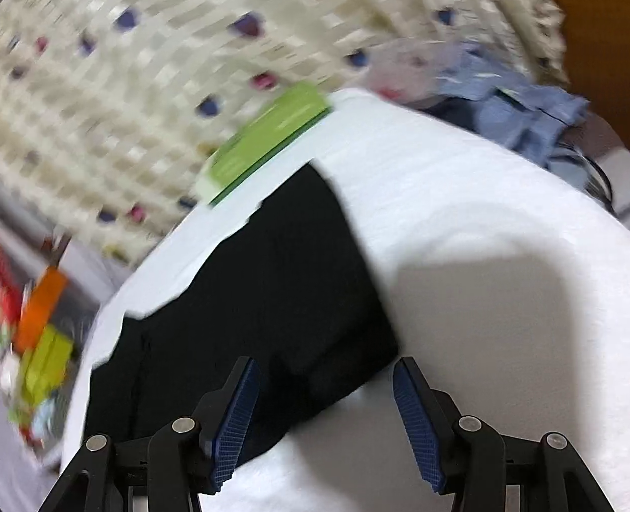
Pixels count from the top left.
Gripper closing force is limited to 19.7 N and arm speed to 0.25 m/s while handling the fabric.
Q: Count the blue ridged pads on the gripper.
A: Two pads
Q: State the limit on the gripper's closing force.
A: The gripper's closing force is limited to 19.7 N.
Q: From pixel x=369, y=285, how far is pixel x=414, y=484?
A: 95 millimeters
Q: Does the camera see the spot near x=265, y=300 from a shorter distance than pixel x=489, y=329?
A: no
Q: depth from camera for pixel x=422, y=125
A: 246 millimeters
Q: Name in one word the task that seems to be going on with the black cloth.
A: Folding
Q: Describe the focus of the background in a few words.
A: Soft and blurry
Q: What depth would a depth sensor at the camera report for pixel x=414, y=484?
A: 89 millimeters
